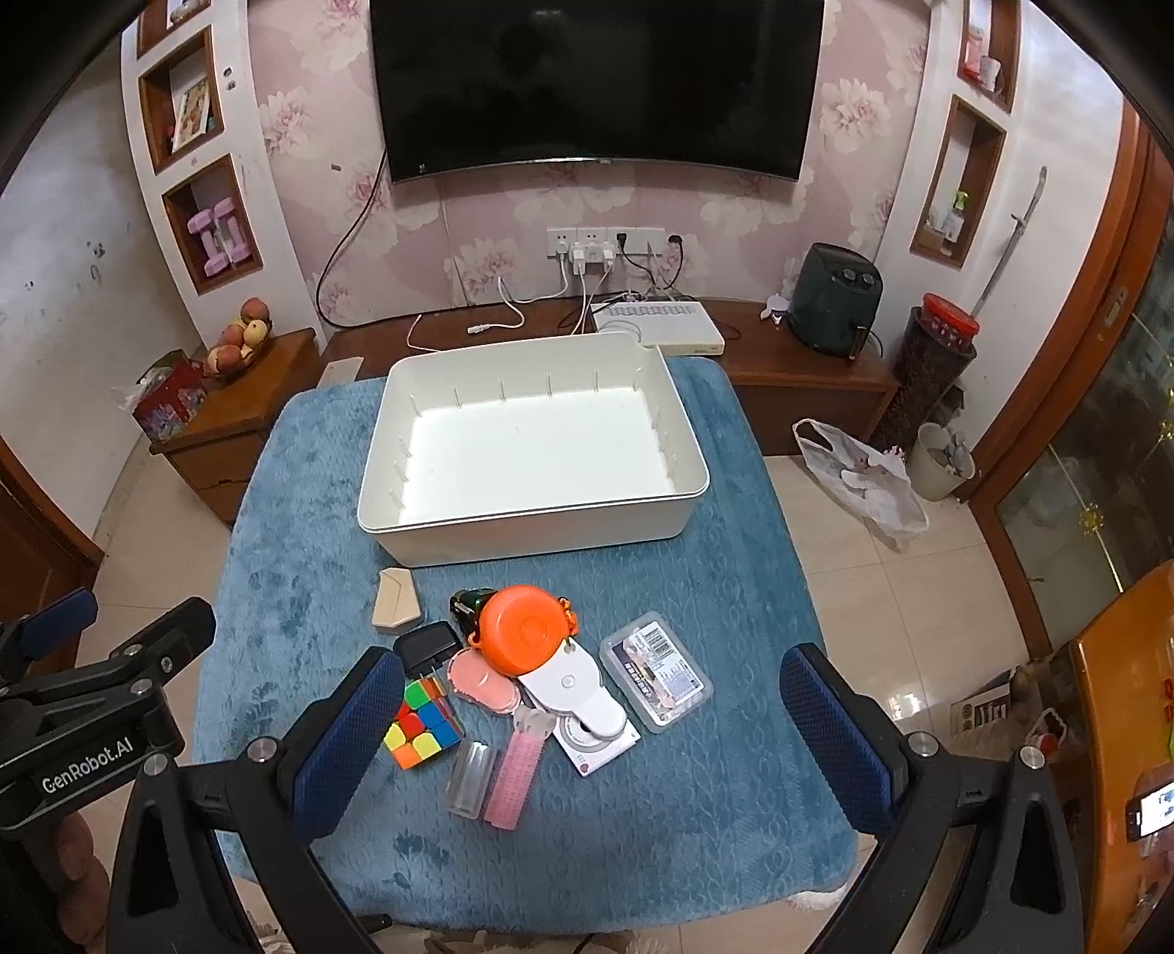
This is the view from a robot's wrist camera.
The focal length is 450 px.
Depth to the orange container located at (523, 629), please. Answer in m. The orange container located at (523, 629) sits about 0.339 m away.
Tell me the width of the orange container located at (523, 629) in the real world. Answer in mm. My estimate is 67 mm.
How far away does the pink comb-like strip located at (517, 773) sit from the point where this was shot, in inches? 11.7 in from the camera.
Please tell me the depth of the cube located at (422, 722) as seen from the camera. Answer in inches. Its depth is about 11.3 in.
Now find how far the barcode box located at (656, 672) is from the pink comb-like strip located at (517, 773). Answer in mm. About 132 mm apart.
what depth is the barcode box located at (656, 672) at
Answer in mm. I'd estimate 335 mm.
